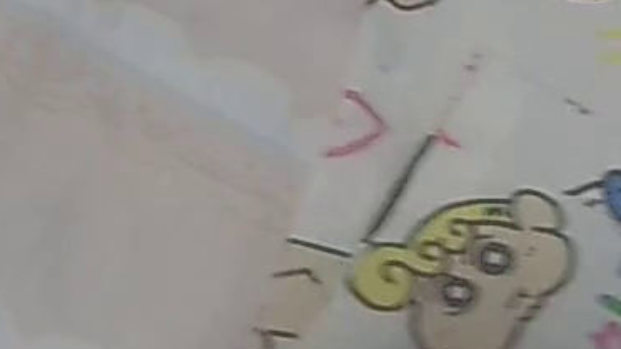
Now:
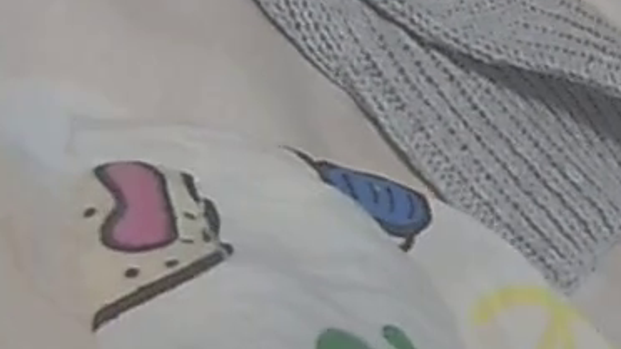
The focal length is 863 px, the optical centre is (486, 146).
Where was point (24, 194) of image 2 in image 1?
out of view
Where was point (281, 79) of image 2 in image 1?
out of view
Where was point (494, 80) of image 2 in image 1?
out of view
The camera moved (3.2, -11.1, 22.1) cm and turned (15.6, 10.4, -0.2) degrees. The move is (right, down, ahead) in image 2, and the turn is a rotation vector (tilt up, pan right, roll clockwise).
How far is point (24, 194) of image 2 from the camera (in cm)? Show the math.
In image 1: out of view, so can't triangulate
Depth by eye: about 11.9 cm
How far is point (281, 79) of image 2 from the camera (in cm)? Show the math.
In image 1: out of view, so can't triangulate
Depth by eye: about 16.0 cm
